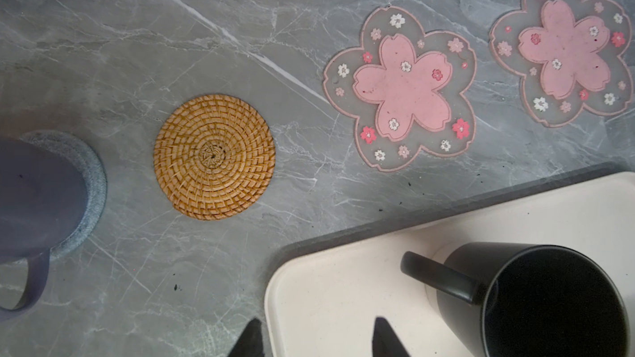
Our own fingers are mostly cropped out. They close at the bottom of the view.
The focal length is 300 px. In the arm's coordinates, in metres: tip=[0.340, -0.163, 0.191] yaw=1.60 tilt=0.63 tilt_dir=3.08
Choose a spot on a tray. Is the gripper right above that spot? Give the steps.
Tray: at (330, 289)
Spot straight below the gripper: (303, 262)
Gap right in the image ≈ 0.024 m
Gap up in the image ≈ -0.024 m
Image right, in the arm's axes = (cos(yaw), sin(yaw)) = (cos(1.60), sin(1.60)) = (-0.029, 1.000)
Image up, in the arm's axes = (-sin(yaw), cos(yaw)) = (-1.000, -0.029)
Move = gap right × image right + gap up × image up = 0.024 × (-0.029, 1.000) + (-0.024) × (-1.000, -0.029) = (0.023, 0.025) m
Goal = tip + move = (0.340, -0.163) + (0.023, 0.025) = (0.363, -0.138) m
Distance to move = √(0.023² + 0.025²) = 0.034 m
Lined up (within 0.02 m)? 0.034 ≥ 0.02, so no
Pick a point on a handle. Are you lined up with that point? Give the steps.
Handle: at (428, 271)
Spot straight below the gripper: (303, 262)
Gap right in the image ≈ 0.078 m
Gap up in the image ≈ 0.003 m
Image right, in the arm's axes = (cos(yaw), sin(yaw)) = (cos(1.60), sin(1.60)) = (-0.029, 1.000)
Image up, in the arm's axes = (-sin(yaw), cos(yaw)) = (-1.000, -0.029)
Move = gap right × image right + gap up × image up = 0.078 × (-0.029, 1.000) + 0.003 × (-1.000, -0.029) = (-0.005, 0.078) m
Goal = tip + move = (0.340, -0.163) + (-0.005, 0.078) = (0.335, -0.085) m
Distance to move = √((-0.005)² + 0.078²) = 0.078 m
Lined up (within 0.02 m)? 0.078 ≥ 0.02, so no
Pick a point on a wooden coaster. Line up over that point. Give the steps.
Wooden coaster: at (214, 150)
Spot straight below the gripper: (303, 262)
Gap right in the image ≈ -0.080 m
Gap up in the image ≈ 0.092 m
Image right, in the arm's axes = (cos(yaw), sin(yaw)) = (cos(1.60), sin(1.60)) = (-0.029, 1.000)
Image up, in the arm's axes = (-sin(yaw), cos(yaw)) = (-1.000, -0.029)
Move = gap right × image right + gap up × image up = -0.080 × (-0.029, 1.000) + 0.092 × (-1.000, -0.029) = (-0.090, -0.083) m
Goal = tip + move = (0.340, -0.163) + (-0.090, -0.083) = (0.250, -0.246) m
Distance to move = √((-0.090)² + (-0.083)²) = 0.122 m
Lined up already (within 0.02 m)? 0.122 ≥ 0.02, so no
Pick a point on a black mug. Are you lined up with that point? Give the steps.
Black mug: at (529, 302)
Spot straight below the gripper: (303, 262)
Gap right in the image ≈ 0.173 m
Gap up in the image ≈ -0.027 m
Image right, in the arm's axes = (cos(yaw), sin(yaw)) = (cos(1.60), sin(1.60)) = (-0.029, 1.000)
Image up, in the arm's axes = (-sin(yaw), cos(yaw)) = (-1.000, -0.029)
Move = gap right × image right + gap up × image up = 0.173 × (-0.029, 1.000) + (-0.027) × (-1.000, -0.029) = (0.022, 0.174) m
Goal = tip + move = (0.340, -0.163) + (0.022, 0.174) = (0.362, 0.011) m
Distance to move = √(0.022² + 0.174²) = 0.175 m
Lined up (within 0.02 m)? 0.175 ≥ 0.02, so no
